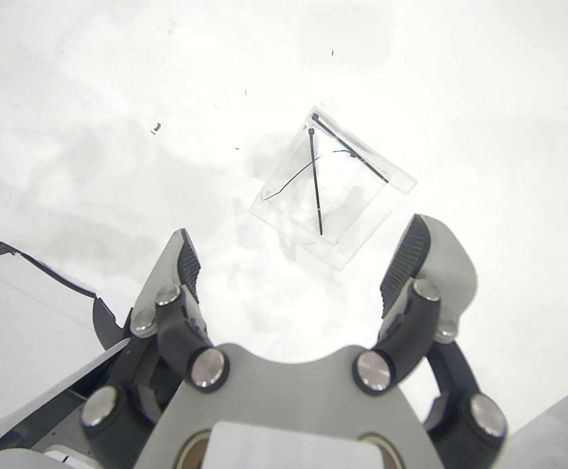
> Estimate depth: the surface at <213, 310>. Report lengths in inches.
approx. 10.6 inches
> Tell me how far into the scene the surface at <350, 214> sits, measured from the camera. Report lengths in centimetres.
approx. 20.5 centimetres
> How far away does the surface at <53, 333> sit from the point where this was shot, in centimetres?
approx. 133.0 centimetres
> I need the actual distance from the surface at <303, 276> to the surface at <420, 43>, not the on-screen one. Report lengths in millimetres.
approx. 225 millimetres
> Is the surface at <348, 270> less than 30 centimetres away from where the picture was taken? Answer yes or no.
yes
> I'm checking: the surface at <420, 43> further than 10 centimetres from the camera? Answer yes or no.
yes
